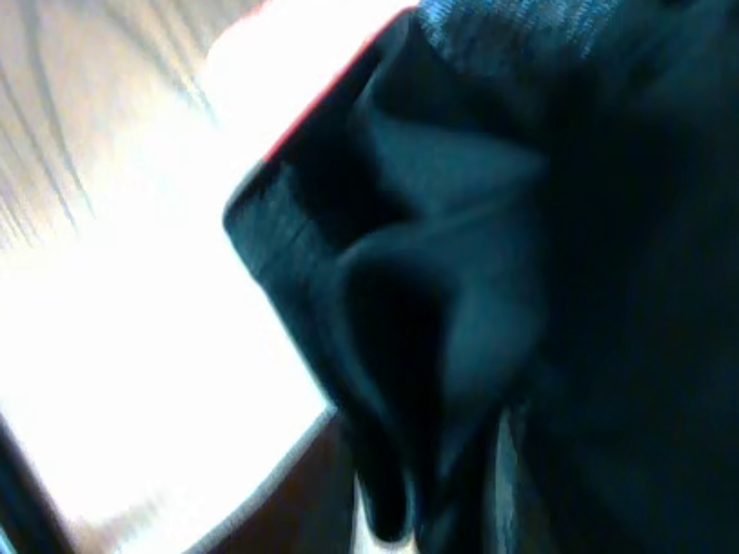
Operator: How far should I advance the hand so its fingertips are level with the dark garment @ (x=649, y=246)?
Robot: 7.7 centimetres
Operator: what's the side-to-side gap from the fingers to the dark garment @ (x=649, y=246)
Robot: 6.2 centimetres to the right
